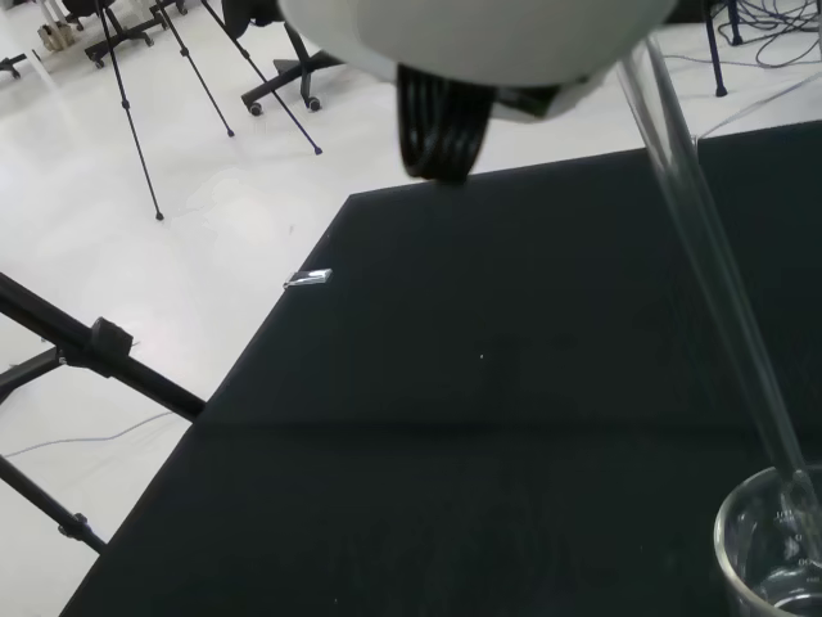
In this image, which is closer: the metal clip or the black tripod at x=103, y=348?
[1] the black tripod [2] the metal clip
1
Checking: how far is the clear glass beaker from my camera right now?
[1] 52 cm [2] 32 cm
2
